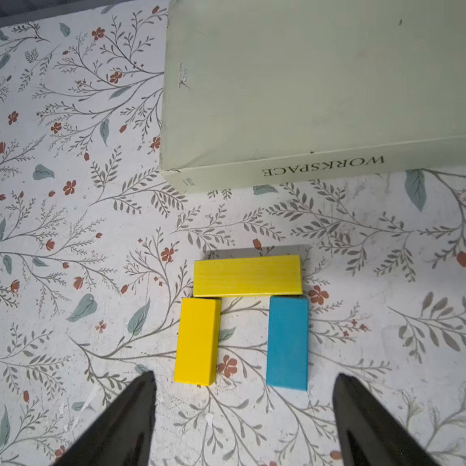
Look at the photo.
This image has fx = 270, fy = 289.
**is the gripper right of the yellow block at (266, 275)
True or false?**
False.

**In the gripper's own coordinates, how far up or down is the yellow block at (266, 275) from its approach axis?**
Down 34mm.

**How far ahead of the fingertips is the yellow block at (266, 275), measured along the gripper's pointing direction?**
118mm.

